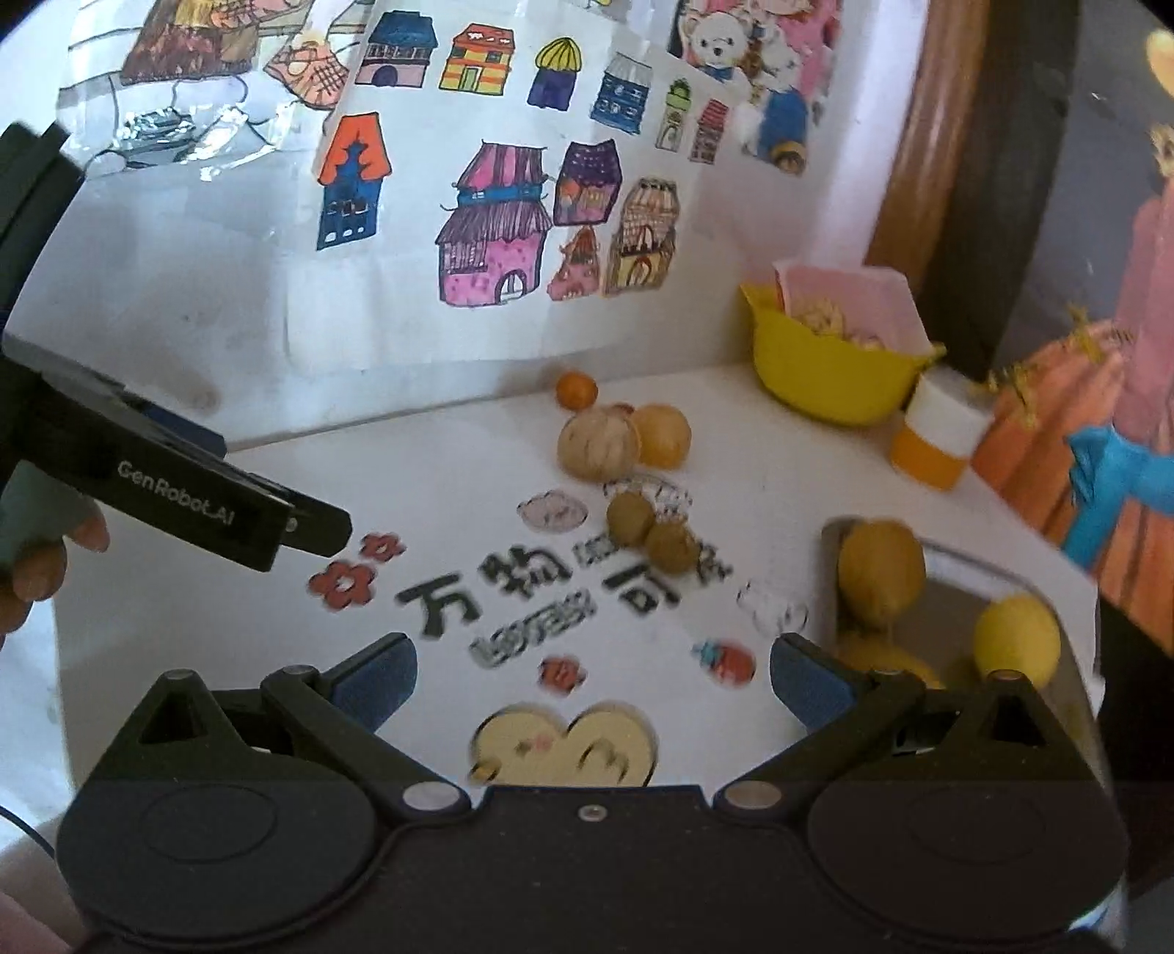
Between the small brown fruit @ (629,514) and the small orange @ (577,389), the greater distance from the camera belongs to the small orange.
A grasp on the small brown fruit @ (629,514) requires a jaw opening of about 1.0 inches.
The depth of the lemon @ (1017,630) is 9.0 inches.
